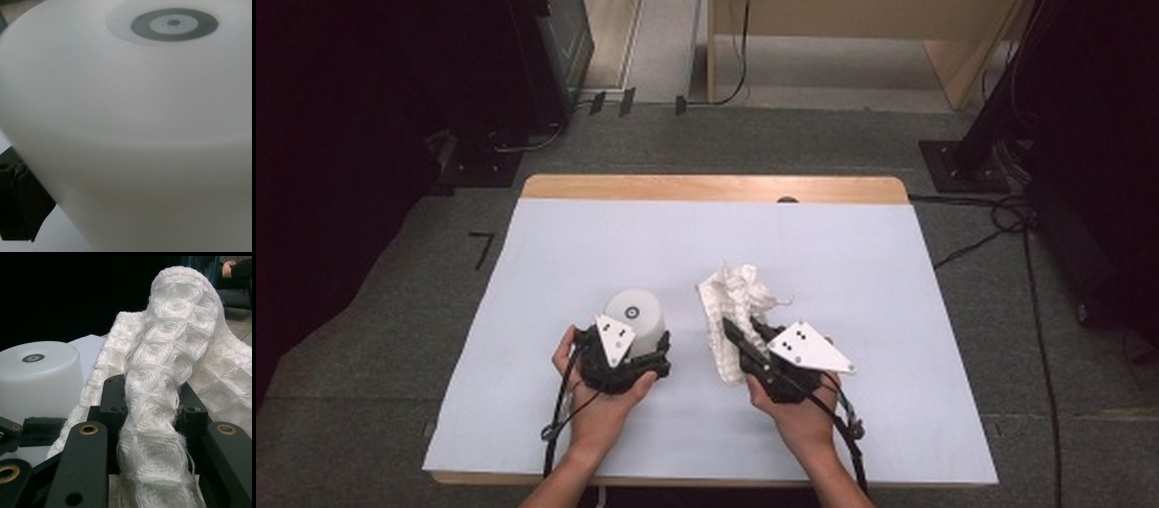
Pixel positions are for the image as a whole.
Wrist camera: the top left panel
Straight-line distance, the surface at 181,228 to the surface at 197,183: 1.3cm.
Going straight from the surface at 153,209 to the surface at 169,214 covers 0.3cm.
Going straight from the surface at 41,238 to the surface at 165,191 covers 13.4cm.
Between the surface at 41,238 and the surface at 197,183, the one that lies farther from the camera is the surface at 41,238.
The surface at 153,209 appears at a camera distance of 4.1cm.
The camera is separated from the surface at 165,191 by 3.7cm.
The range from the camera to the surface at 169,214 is 4.1cm.
